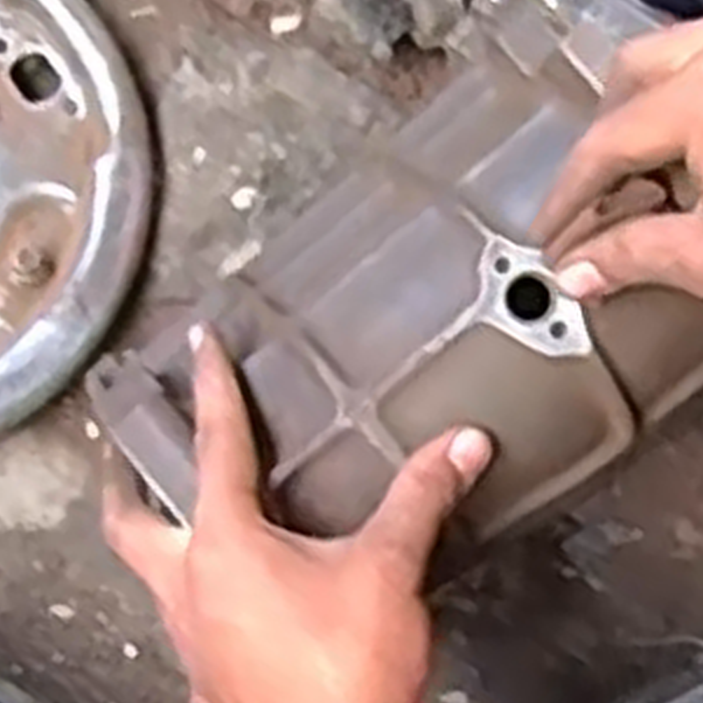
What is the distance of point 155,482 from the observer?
1.705ft

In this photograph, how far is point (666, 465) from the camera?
79.4 centimetres

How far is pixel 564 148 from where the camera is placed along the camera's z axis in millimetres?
535

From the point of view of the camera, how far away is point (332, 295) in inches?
21.29

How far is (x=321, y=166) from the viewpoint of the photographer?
31.59 inches

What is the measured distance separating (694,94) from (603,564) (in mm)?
376

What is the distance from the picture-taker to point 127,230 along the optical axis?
2.517ft

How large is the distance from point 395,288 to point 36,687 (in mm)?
323

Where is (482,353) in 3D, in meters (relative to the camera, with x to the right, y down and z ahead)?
(0.045, 0.001, 0.526)

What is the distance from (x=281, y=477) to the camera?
52.3 centimetres

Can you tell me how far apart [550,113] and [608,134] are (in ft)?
0.259

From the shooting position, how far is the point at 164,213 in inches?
31.09

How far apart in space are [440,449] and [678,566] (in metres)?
0.304

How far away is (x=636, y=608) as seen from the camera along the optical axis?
76.7cm

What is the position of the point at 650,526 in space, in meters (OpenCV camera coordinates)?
(0.152, 0.090, 0.785)

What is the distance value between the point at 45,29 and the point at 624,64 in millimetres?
398

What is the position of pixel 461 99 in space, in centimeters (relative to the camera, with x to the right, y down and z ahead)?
(4.3, -9.9, 60.3)
